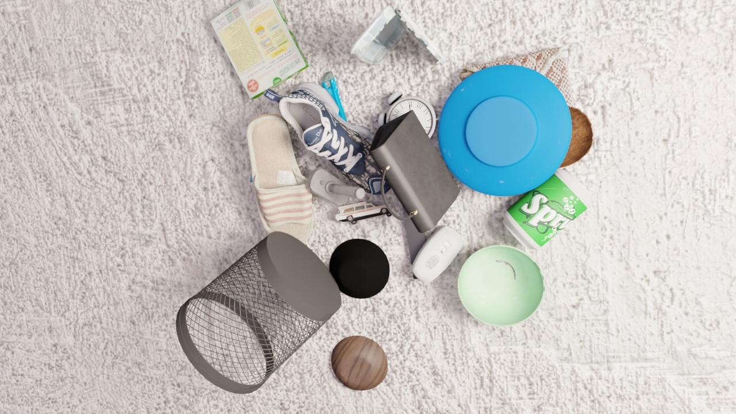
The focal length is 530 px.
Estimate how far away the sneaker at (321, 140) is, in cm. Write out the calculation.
Opposite edges: (268, 89), (380, 193)
Actual size across the line of sight ~ 27.4 cm
Apparent size = sqrt((380 - 268)**2 + (193 - 89)**2) = 153 px
Depth = focal length * actual size / apparent size = 530 * 27.4 / 153 = 94.9 cm
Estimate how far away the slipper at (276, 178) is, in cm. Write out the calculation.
Opposite edges: (273, 114), (303, 242)
Actual size across the line of sight ~ 24.9 cm
Apparent size = sqrt((303 - 273)**2 + (242 - 114)**2) = 131 px
Depth = focal length * actual size / apparent size = 530 * 24.9 / 131 = 100.7 cm
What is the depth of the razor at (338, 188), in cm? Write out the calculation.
Opposite edges: (309, 174), (362, 200)
Actual size across the line of sight ~ 10.7 cm
Apparent size = sqrt((362 - 309)**2 + (200 - 174)**2) = 59 px
Depth = focal length * actual size / apparent size = 530 * 10.7 / 59 = 96.1 cm
